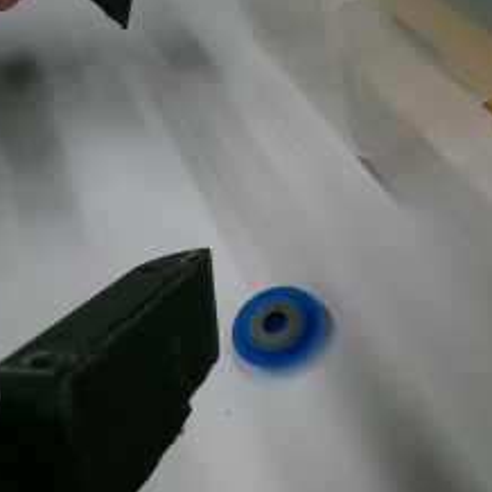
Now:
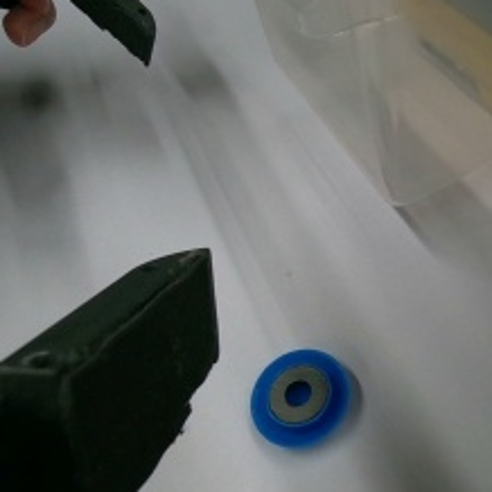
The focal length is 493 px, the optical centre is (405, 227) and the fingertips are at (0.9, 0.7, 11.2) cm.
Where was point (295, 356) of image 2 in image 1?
[272, 292]
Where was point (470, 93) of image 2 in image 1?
[433, 62]
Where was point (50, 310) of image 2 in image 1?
[50, 278]
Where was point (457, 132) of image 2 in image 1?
[414, 87]
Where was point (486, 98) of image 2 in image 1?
[447, 64]
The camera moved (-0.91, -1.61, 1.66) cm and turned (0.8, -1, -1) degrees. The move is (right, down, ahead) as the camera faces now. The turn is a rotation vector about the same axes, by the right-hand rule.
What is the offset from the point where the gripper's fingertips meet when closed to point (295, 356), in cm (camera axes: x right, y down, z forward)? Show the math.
Same point in image 1: (272, 292)
Lens distortion: small
With the camera's turn undone = (272, 292) rotated by (-0.8, 1, 1) degrees = (280, 296)
Parallax in y = 296 - 356 = -60 px
Pixels from centre = 296 - 227 = 69 px
Depth = (focal length × move down - pixels from centre × move ahead) / parallax = (493 × (-1.61) - 69 × 1.66) / (-60) = (-793.73 - 114.54) / (-60) = -908.27 / (-60) = 15.1 cm
Right of the camera = (x - centre x) × depth / focal length = (295 - 405) × 15.1 / 493 = -3.4 cm
Down from the camera = (y - centre y) × depth / focal length = (356 - 227) × 15.1 / 493 = 4.0 cm
From the fingertips = (right, down, depth) - fingertips = (-3.4, 4.0, 15.1) - (0.9, 0.7, 11.2) = (-4.3, 3.3, 3.9) cm
Would the fingertips close on that exact spot? no
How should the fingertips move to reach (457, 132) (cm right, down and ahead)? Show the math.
Same point in image 1: (414, 87)
Lens distortion: small
With the camera's turn undone = (414, 87) rotated by (-0.8, 1, 1) degrees = (425, 95)
Parallax in y = 95 - 132 = -37 px
Pixels from centre = 95 - 227 = -132 px
Depth = (focal length × move down - pixels from centre × move ahead) / parallax = (493 × (-1.61) - (-132) × 1.66) / (-37) = (-793.73 - (-219.12)) / (-37) = -574.61 / (-37) = 15.5 cm
Right of the camera = (x - centre x) × depth / focal length = (457 - 405) × 15.5 / 493 = 1.6 cm
Down from the camera = (y - centre y) × depth / focal length = (132 - 227) × 15.5 / 493 = -3.0 cm
From the fingertips = (right, down, depth) - fingertips = (1.6, -3.0, 15.5) - (0.9, 0.7, 11.2) = (0.7, -3.7, 4.3) cm
Would the fingertips close on that exact spot? no
